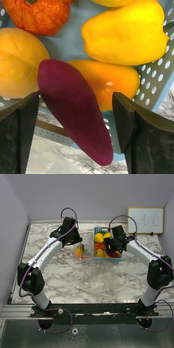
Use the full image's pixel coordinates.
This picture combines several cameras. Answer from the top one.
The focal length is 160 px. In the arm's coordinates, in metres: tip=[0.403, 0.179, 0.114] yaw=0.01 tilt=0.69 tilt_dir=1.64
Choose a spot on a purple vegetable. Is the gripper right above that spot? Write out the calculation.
Purple vegetable: at (73, 109)
Going straight down, the gripper lands at: (75, 94)
Offset right in the image ≈ 0.001 m
Offset up in the image ≈ -0.005 m
Image right, in the arm's axes = (cos(yaw), sin(yaw)) = (cos(0.01), sin(0.01)) = (1.000, 0.010)
Image up, in the arm's axes = (-sin(yaw), cos(yaw)) = (-0.010, 1.000)
Move = offset right × image right + offset up × image up = 0.001 × (1.000, 0.010) + (-0.005) × (-0.010, 1.000) = (0.001, -0.005) m
New position = tip + move = (0.403, 0.179) + (0.001, -0.005) = (0.404, 0.174) m
Length of the move = √(0.001² + (-0.005)²) = 0.005 m
Lined up (within 0.02 m)? 0.005 < 0.02, so yes
